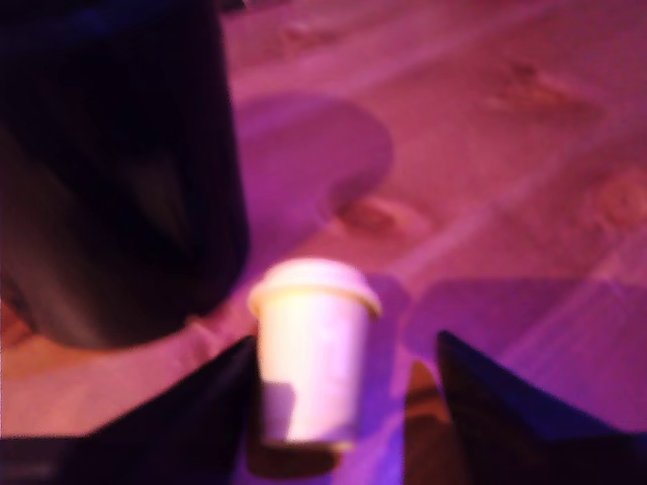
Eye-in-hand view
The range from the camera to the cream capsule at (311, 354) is 11.0 cm.
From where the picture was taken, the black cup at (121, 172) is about 9.5 cm away.
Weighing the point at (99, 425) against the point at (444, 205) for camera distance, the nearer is the point at (99, 425).
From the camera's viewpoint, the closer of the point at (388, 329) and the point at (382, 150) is the point at (388, 329).
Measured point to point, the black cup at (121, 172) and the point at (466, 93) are 19.4 cm apart.
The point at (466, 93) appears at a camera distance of 23.8 cm.
